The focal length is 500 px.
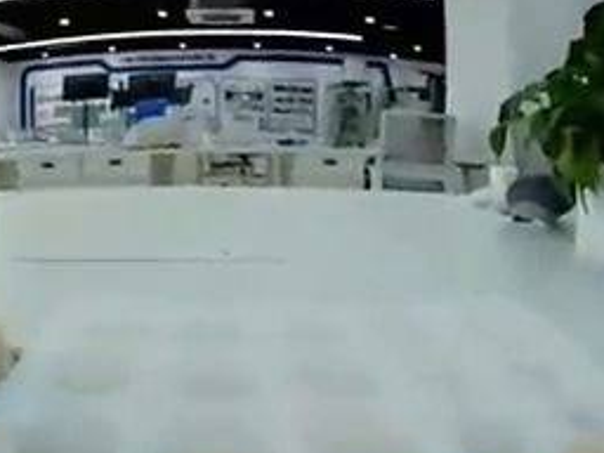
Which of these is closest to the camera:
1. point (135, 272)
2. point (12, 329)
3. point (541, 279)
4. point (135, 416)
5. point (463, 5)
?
point (135, 416)

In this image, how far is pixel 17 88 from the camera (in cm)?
525.8

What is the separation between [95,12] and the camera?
212.10 inches

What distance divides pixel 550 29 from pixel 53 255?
350.4 cm

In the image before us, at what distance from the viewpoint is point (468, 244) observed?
2.181ft

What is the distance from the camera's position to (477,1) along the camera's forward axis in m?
3.351

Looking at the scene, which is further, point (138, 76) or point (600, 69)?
point (138, 76)

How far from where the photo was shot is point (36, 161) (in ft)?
8.583

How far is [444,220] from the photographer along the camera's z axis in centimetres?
84.3

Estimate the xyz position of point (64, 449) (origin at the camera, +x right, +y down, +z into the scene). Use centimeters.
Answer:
(-8.1, 7.8, 14.7)

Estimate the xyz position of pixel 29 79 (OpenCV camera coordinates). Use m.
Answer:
(-3.354, -1.970, 5.459)

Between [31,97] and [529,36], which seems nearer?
[529,36]

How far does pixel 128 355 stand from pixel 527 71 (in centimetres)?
340.4

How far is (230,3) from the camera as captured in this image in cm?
563.2

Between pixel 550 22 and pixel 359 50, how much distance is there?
10.674 feet

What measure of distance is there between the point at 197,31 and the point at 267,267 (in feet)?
19.132

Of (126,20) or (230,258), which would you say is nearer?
(230,258)

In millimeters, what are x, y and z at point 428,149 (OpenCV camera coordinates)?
(795, -479, 3024)

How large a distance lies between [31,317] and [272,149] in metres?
2.687

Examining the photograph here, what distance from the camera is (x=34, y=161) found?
2.616 m

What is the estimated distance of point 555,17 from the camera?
296.4cm

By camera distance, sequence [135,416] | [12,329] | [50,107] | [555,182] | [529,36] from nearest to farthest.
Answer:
[135,416] < [12,329] < [555,182] < [529,36] < [50,107]

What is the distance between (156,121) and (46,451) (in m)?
2.927
